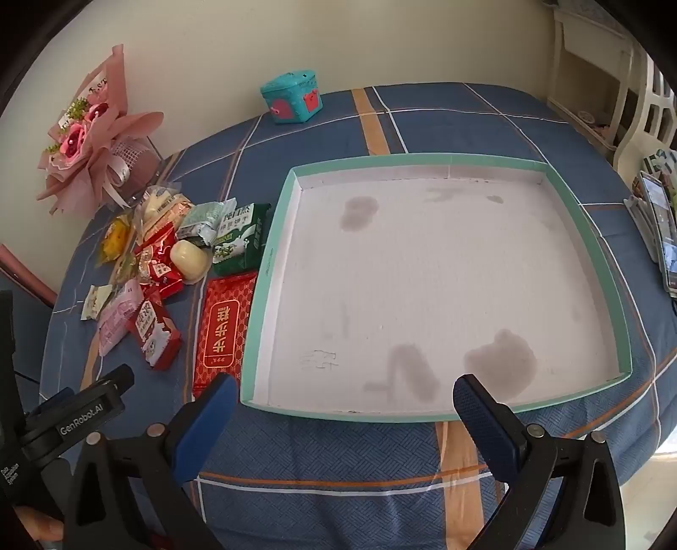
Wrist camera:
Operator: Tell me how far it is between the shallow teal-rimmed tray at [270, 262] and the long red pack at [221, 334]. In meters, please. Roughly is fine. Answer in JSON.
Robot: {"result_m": 0.07}
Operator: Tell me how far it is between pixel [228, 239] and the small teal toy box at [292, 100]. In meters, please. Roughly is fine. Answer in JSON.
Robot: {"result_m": 0.28}
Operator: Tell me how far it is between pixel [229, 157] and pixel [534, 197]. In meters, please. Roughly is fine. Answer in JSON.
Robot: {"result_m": 0.44}
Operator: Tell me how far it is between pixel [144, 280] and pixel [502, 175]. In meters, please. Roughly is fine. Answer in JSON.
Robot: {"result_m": 0.41}
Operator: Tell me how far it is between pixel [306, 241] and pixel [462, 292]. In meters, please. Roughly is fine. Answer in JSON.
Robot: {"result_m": 0.14}
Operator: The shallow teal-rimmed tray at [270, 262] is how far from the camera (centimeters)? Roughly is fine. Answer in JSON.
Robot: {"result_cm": 21}
